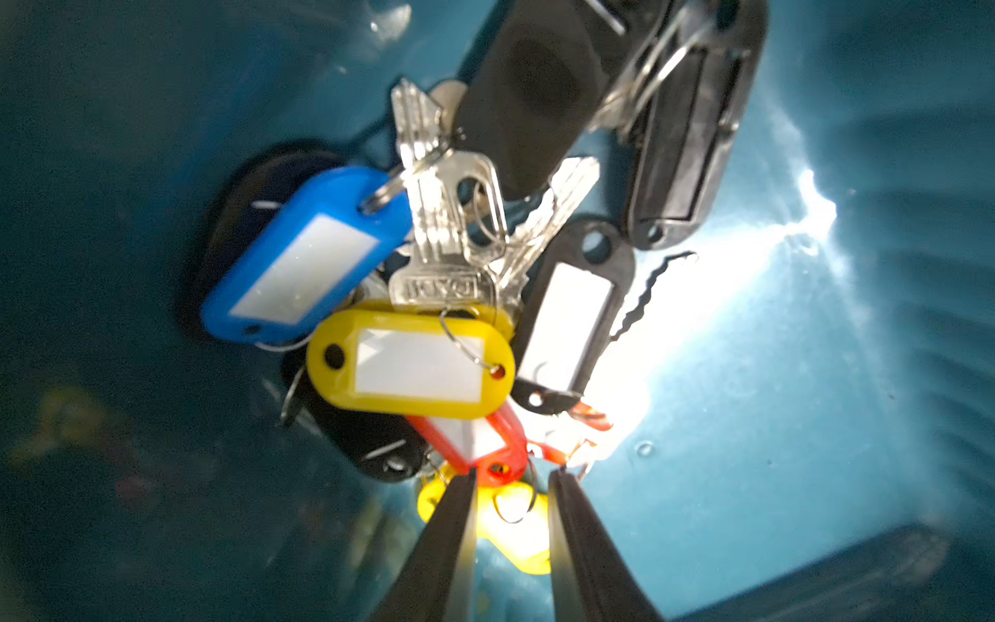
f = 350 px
- Looking at the picture, what's the actual width of the small yellow-tagged key at x=385, y=361?
[A] 23 millimetres
[B] 43 millimetres
- [A]
- Looking at this photo, what's the depth of the yellow tag at x=520, y=540?
[A] 195 millimetres
[B] 109 millimetres
- [B]
- From the camera, how far is the blue tag at x=323, y=244?
[A] 270 millimetres
[B] 132 millimetres
[C] 64 millimetres
- [C]
- For this image, determine the depth of the small yellow-tagged key at x=385, y=361.
[A] 79 millimetres
[B] 36 millimetres
- [A]
